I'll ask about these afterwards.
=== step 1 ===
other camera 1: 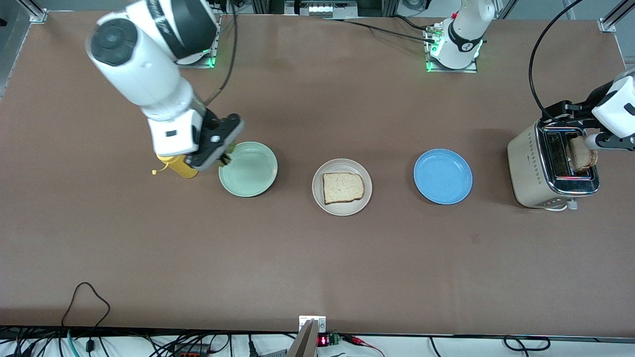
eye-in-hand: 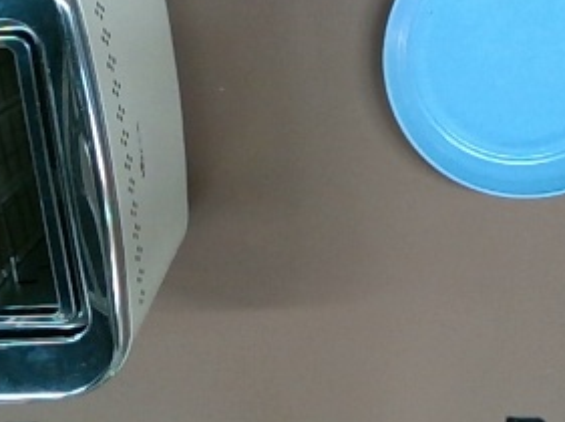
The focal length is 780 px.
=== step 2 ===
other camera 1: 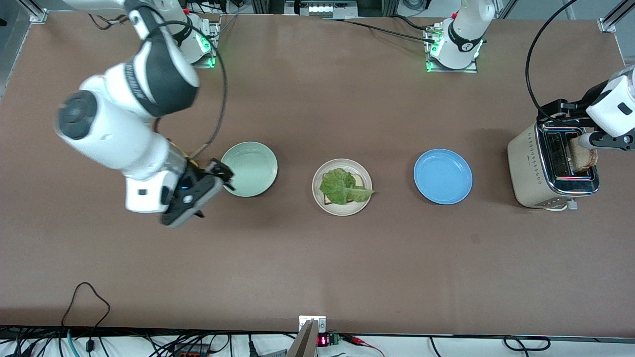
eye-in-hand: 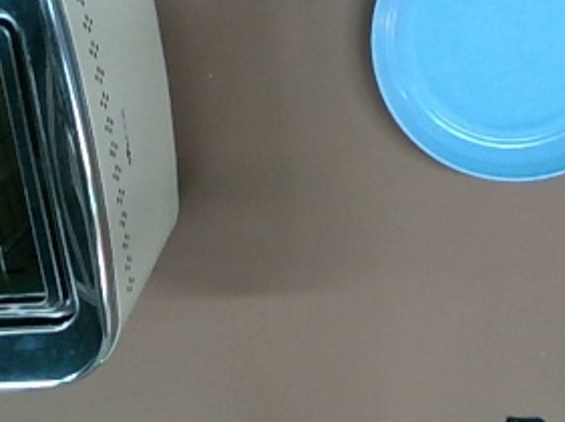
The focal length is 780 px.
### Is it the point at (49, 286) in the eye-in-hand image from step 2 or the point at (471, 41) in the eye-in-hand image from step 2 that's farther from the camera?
The point at (471, 41) in the eye-in-hand image from step 2

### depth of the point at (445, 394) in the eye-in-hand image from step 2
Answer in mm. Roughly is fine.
634 millimeters

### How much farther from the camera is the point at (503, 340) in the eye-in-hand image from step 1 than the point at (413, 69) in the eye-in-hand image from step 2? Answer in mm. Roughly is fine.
89 millimeters

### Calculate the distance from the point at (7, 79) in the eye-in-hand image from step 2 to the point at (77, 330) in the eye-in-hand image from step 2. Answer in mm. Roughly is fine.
135 millimeters

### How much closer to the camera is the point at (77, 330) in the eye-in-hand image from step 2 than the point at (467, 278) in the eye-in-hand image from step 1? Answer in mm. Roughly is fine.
171 millimeters

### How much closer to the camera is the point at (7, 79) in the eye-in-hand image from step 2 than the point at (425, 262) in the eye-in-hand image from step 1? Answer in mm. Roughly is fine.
222 millimeters

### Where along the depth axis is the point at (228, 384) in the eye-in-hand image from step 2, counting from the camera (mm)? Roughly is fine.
644 millimeters

